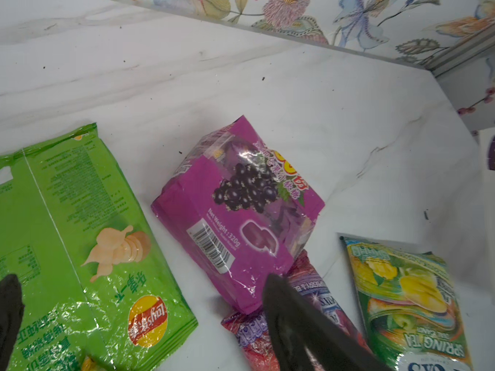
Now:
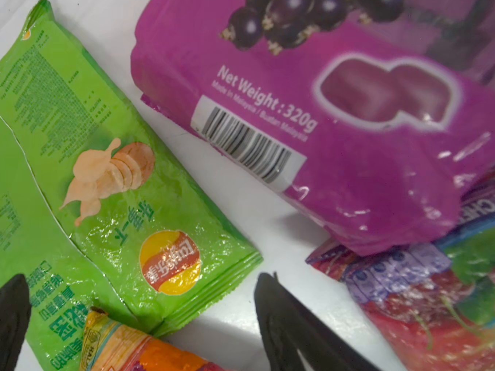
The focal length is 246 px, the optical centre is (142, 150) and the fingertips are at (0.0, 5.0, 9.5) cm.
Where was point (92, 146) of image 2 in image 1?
[112, 226]
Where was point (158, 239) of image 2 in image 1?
[144, 301]
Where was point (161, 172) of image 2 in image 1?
[152, 254]
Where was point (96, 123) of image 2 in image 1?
[116, 212]
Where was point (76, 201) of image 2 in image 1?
[95, 262]
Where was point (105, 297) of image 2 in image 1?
[94, 349]
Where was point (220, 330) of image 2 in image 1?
out of view
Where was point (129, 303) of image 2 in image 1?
[113, 355]
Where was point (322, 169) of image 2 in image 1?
[240, 264]
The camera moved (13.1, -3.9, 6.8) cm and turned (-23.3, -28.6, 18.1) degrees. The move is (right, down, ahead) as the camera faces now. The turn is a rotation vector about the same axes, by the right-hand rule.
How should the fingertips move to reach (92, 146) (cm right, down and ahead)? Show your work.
Same point in image 1: (112, 226)
Lens distortion: small
With the camera's turn undone = (112, 226) rotated by (23.3, 28.6, -18.1) degrees = (248, 110)
Disparity in x = 248 - 92 = 156 px
Pixels from centre = 248 - 142 = 106 px
Depth = (focal length * move right - pixels from centre * move ahead) / disparity = (246 * 13.1 - 106 * 6.8) / 156 = (3222.6 - 720.8) / 156 = 2501.8 / 156 = 16.0 cm
Right of the camera = (x - centre x) * depth / focal length = (92 - 142) * 16.0 / 246 = -3.3 cm
Down from the camera = (y - centre y) * depth / focal length = (146 - 150) * 16.0 / 246 = -0.3 cm
Offset = (right, down, depth) - fingertips = (-3.3, -0.3, 16.0) - (0.0, 5.0, 9.5) = (-3.3, -5.3, 6.5) cm
Between the fingers? no
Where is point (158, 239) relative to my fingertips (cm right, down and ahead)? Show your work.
Same point in image 1: (144, 301)
Lens distortion: small
With the camera's turn undone = (144, 301) rotated by (23.3, 28.6, -18.1) degrees = (303, 172)
Disparity in x = 303 - 158 = 145 px
Pixels from centre = 303 - 142 = 161 px
Depth = (focal length * move right - pixels from centre * move ahead) / disparity = (246 * 13.1 - 161 * 6.8) / 145 = (3222.6 - 1094.8) / 145 = 2127.8 / 145 = 14.7 cm
Right of the camera ≈ 1.0 cm
Down from the camera ≈ 5.0 cm
Offset = (right, down, depth) - fingertips = (1.0, 5.0, 14.7) - (0.0, 5.0, 9.5) = (1.0, 0.0, 5.2) cm
Between the fingers? no
